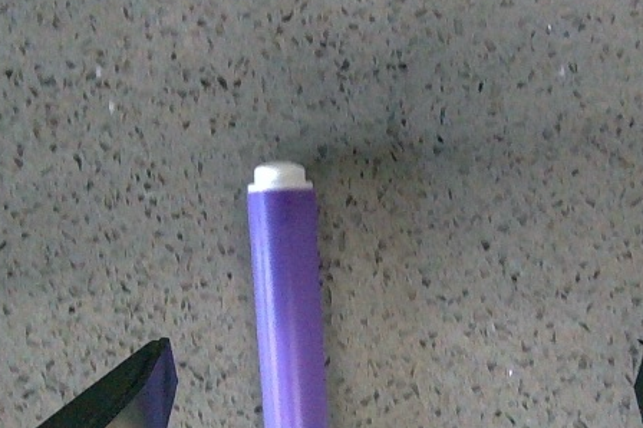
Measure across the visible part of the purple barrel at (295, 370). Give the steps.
Physical span: about 1.5 cm
Endpoints: (261, 373), (325, 369)
Apparent span = sqrt((325 - 261)^2 + (373 - 369)^2) = 64 px
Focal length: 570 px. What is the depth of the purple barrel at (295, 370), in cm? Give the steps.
Distance = focal length * physical span / apparent span = 570 * 1.5 / 64 = 13.4 cm
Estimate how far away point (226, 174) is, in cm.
14.2
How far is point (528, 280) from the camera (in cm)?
14.2
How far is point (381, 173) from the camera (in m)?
0.141
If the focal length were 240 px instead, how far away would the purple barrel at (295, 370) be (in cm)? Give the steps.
Distance = focal length * physical span / apparent span = 240 * 1.5 / 64 = 5.6 cm
